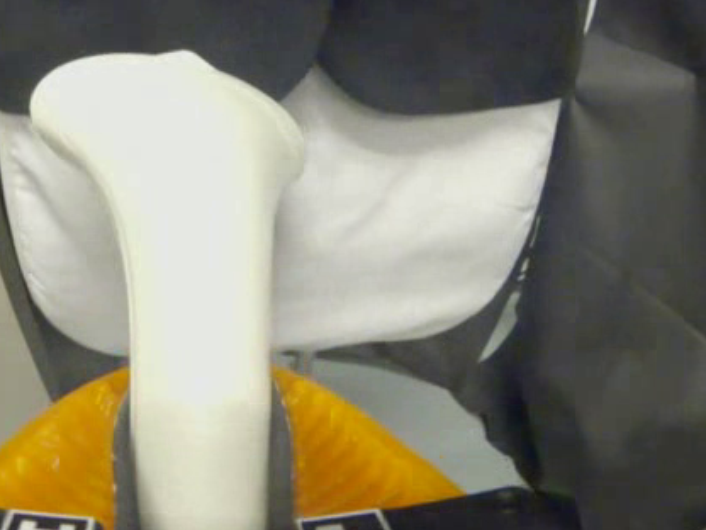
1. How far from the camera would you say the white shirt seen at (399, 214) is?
approximately 376 millimetres
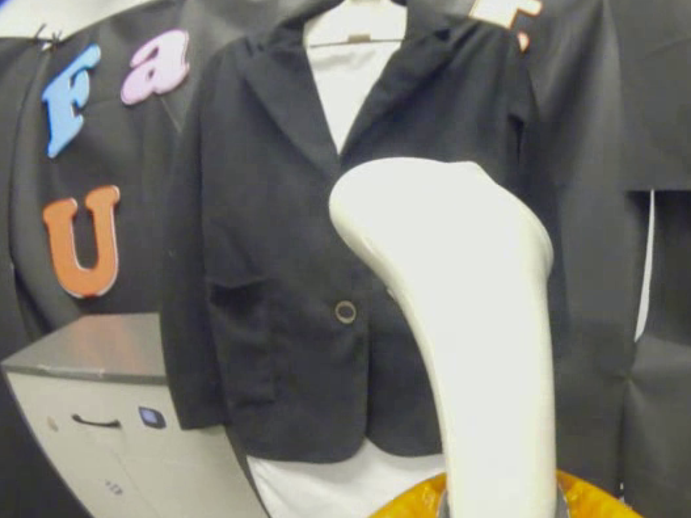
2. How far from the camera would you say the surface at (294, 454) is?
approximately 463 millimetres
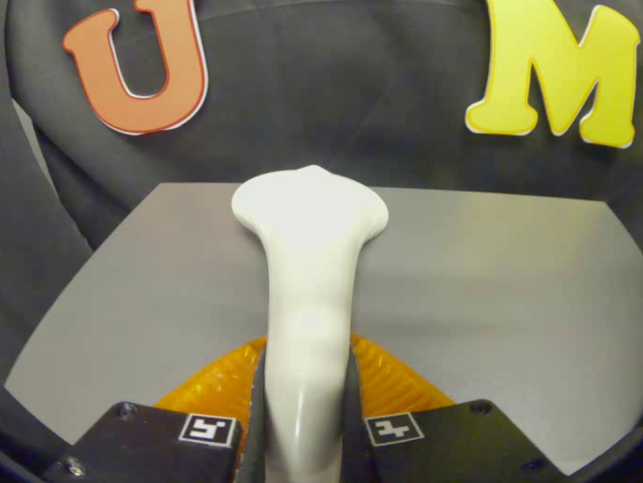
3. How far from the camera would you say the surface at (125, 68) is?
approximately 317 millimetres
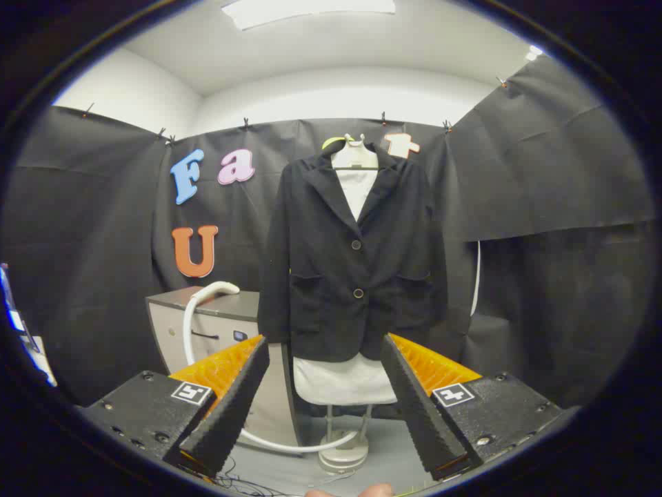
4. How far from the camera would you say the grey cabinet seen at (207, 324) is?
approximately 537 millimetres
